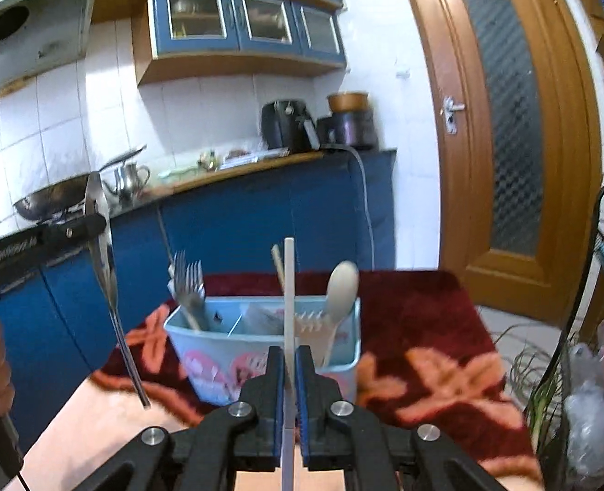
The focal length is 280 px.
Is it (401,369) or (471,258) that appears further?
(471,258)

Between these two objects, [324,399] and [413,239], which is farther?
[413,239]

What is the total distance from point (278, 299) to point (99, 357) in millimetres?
722

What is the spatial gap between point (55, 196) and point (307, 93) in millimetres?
1525

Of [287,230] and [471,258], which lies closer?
[287,230]

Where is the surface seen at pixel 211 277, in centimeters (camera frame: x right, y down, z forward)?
(-20.0, 6.9, 59.8)

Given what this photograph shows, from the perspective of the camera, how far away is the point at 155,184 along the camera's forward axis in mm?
1142

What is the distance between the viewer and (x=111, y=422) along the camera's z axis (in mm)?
236

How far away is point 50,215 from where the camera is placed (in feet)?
2.086

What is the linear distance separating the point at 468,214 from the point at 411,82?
73.4cm

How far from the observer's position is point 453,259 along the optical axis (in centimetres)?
131.8

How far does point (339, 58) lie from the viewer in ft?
4.491

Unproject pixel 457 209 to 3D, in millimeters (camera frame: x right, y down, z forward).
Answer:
(754, -196, 1221)

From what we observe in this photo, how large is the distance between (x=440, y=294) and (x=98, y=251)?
46.4cm

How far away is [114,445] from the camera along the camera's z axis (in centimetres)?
20.5

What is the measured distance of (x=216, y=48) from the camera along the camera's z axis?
0.905 m

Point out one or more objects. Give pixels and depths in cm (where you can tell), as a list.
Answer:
- white chopstick [287, 294]
- light-blue utensil box [211, 359]: 24.6 cm
- pale spoon [342, 289]: 25.5 cm
- wooden chopstick [277, 261]
- pale plastic fork [308, 322]
- metal knife [103, 257]: 17.9 cm

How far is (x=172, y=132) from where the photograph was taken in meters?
1.146
